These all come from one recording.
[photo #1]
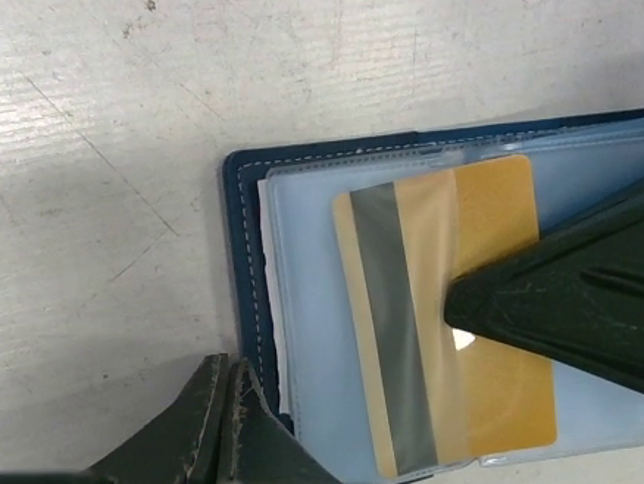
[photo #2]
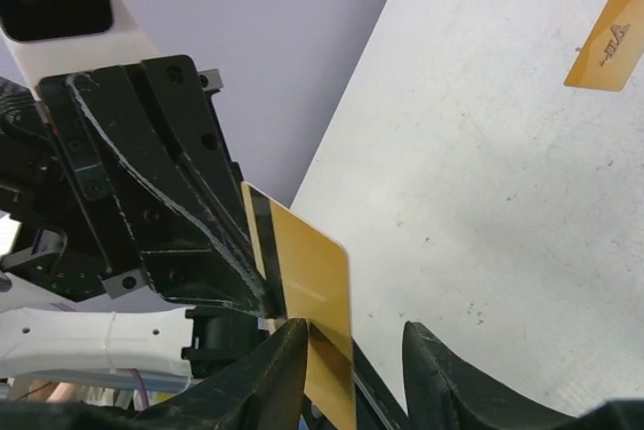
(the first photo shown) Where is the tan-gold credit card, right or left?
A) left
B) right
B
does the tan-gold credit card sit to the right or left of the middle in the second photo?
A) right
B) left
A
